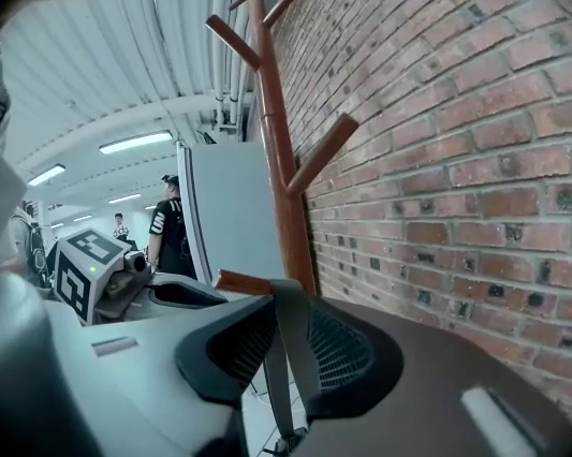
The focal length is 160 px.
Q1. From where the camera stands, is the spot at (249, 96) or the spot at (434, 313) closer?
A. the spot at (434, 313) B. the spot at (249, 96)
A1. A

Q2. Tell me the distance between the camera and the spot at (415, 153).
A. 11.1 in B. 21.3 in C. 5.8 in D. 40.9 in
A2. A

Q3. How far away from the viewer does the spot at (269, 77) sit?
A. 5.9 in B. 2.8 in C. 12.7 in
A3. A

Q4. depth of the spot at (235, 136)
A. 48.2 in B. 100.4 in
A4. B

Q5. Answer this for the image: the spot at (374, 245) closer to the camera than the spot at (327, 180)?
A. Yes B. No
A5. A

